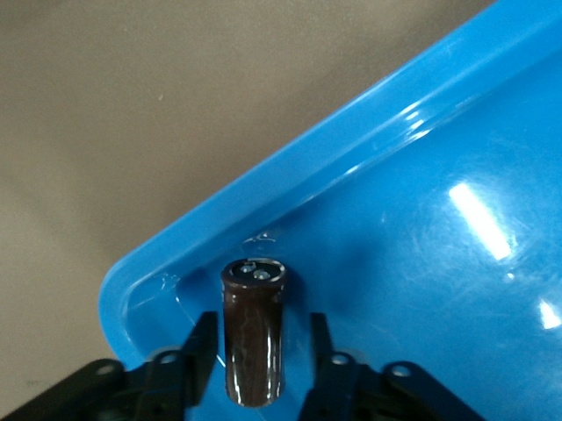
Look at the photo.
How far is the capacitor near (253, 329) from the end effector fingertips? Round it.
3cm
